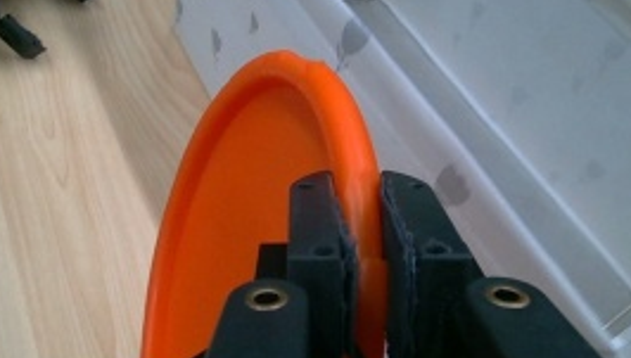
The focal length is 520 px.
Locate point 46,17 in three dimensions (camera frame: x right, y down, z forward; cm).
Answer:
(-25.4, -15.2, 48.2)

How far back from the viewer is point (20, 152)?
1.282 feet

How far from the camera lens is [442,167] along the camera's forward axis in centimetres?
23.2

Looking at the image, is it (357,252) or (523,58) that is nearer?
(357,252)

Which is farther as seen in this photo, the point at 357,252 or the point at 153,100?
the point at 153,100

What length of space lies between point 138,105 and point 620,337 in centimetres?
45.0

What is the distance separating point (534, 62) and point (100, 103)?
39.7cm

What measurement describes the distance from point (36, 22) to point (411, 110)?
0.400 metres

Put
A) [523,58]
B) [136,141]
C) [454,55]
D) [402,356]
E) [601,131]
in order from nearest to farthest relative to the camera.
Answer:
1. [402,356]
2. [136,141]
3. [601,131]
4. [523,58]
5. [454,55]

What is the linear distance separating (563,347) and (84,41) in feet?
1.649

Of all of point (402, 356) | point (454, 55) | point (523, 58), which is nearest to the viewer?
point (402, 356)

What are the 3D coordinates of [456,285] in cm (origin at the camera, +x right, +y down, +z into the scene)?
(2.1, 1.6, 7.7)

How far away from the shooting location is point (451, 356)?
7.8cm

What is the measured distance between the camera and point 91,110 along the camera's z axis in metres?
0.431

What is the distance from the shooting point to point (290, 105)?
18.4 cm

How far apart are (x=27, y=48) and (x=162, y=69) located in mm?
111

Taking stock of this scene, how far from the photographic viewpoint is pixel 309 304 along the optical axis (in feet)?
0.255

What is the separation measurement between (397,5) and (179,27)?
26.9 cm

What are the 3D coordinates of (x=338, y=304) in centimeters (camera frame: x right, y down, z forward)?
(0.3, 1.9, 7.8)

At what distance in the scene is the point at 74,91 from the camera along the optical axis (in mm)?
438

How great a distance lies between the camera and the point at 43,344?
31.7 centimetres

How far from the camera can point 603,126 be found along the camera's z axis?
1.473 feet

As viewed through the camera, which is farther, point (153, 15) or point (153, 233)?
point (153, 15)
